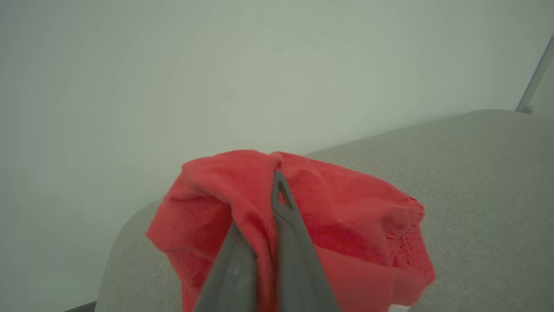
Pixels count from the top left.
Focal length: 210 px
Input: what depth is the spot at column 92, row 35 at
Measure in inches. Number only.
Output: 10.6
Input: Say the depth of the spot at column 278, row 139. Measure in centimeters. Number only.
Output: 46.6
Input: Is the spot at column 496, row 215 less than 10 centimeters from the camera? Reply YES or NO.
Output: NO.
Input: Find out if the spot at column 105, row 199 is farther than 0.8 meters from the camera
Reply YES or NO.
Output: NO.
